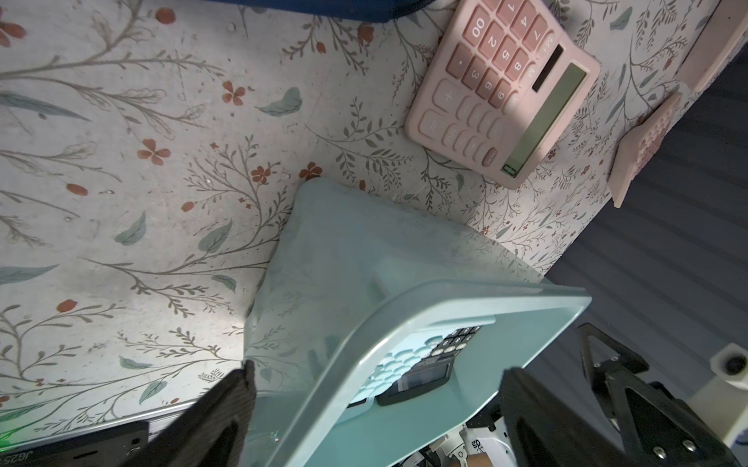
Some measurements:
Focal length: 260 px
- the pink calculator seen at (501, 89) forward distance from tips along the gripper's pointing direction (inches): 7
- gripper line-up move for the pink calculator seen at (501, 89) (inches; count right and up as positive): [4, 4]
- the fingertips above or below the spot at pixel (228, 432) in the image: above
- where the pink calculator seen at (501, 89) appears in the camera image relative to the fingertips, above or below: above
